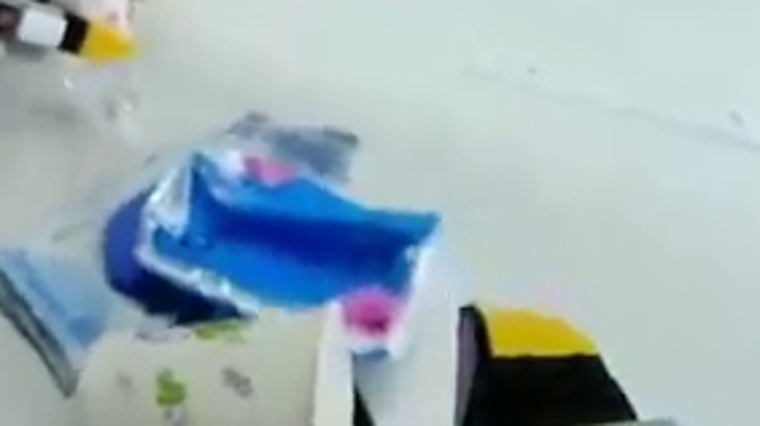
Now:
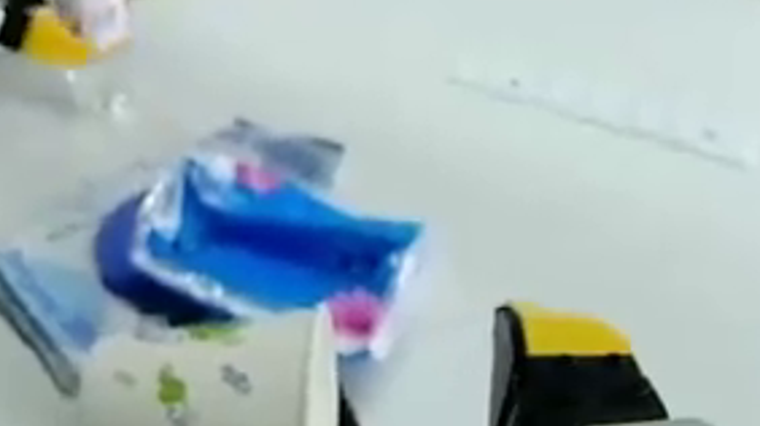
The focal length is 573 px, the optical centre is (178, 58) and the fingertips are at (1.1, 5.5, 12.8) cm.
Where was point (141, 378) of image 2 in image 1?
[140, 381]
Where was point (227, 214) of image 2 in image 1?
[237, 209]
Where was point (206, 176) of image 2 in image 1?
[215, 171]
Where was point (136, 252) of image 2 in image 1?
[141, 249]
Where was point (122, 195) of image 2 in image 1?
[130, 192]
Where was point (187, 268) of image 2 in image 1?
[195, 264]
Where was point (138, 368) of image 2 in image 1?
[137, 369]
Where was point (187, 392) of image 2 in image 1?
[187, 394]
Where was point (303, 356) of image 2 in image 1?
[311, 355]
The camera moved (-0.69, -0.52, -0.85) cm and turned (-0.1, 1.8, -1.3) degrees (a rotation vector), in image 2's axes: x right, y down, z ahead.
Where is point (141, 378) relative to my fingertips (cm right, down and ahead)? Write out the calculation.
In image 1: (140, 381)
Lens distortion: noticeable, but triangulation still works here
With the camera's turn undone = (140, 381) rotated by (0.1, -1.8, 1.3) degrees = (115, 379)
Parallax in x = 115 − 141 = -26 px
Pixels from centre = 115 − 178 = -63 px
Depth = (focal length × move right − pixels from centre × move ahead) ÷ parallax = (573 × (-0.69) − (-63) × (-0.85)) ÷ (-26) = (-395.37 − 53.55) ÷ (-26) = -448.92 ÷ (-26) = 17.3 cm
Right of the camera ≈ -1.3 cm
Down from the camera ≈ 11.0 cm
From the fingertips = (right, down, depth) − fingertips = (-1.3, 11.0, 17.3) − (1.1, 5.5, 12.8) = (-2.4, 5.5, 4.5) cm
Would the fingertips close on that exact spot? no
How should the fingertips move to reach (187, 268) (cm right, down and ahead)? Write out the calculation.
In image 1: (195, 264)
Lens distortion: small
With the camera's turn undone = (195, 264) rotated by (0.1, -1.8, 1.3) degrees = (172, 263)
Parallax in x = 172 − 187 = -15 px
Pixels from centre = 172 − 178 = -6 px
Depth = (focal length × move right − pixels from centre × move ahead) ÷ parallax = (573 × (-0.69) − (-6) × (-0.85)) ÷ (-15) = (-395.37 − 5.1) ÷ (-15) = -400.47 ÷ (-15) = 26.7 cm
Right of the camera ≈ 0.4 cm
Down from the camera ≈ 10.3 cm
From the fingertips = (right, down, depth) − fingertips = (0.4, 10.3, 26.7) − (1.1, 5.5, 12.8) = (-0.7, 4.8, 13.9) cm
Would the fingertips close on that exact spot? no
